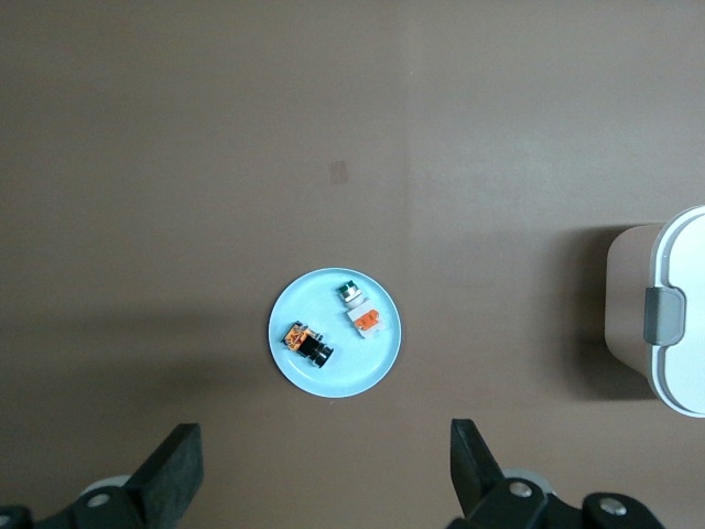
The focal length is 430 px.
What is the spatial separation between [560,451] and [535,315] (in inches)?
8.28

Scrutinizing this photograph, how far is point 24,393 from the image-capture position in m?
0.609

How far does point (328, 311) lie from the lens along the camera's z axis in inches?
23.85

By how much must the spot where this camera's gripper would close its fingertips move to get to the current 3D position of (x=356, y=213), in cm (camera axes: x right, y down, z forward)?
(0.9, -14.0, 43.0)

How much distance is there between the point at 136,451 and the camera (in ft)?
2.035

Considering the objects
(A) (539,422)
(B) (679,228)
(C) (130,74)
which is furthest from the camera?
(A) (539,422)

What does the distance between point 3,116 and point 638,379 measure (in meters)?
0.968

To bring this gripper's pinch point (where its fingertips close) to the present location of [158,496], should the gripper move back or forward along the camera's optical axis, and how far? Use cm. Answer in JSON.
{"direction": "back", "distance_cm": 4.6}

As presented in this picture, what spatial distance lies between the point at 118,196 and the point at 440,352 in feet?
1.645

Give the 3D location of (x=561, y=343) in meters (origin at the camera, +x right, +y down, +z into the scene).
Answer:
(0.297, 0.107, 0.617)

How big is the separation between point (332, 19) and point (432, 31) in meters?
0.136

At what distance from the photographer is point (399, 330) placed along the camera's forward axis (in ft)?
1.956

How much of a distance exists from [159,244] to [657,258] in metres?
0.616

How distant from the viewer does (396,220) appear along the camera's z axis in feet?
1.958

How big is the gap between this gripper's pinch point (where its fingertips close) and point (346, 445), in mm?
502

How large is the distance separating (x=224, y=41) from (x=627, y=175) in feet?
1.926

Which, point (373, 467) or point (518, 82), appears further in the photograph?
point (373, 467)

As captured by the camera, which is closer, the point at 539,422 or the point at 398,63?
the point at 398,63

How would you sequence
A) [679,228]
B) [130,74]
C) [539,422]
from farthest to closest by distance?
[539,422] → [130,74] → [679,228]

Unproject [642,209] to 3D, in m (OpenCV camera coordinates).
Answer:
(0.406, -0.084, 0.601)

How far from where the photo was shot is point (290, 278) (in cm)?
60.2

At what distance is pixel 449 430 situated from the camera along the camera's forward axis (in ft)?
2.053

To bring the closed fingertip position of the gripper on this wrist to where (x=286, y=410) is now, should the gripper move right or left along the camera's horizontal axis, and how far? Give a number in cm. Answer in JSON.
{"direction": "left", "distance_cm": 9.2}

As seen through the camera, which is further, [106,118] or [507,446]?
[507,446]

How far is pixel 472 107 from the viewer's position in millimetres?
584

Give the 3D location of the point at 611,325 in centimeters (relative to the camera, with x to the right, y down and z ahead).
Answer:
(35.0, 7.7, 58.1)

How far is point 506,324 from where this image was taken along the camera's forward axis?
0.613 m
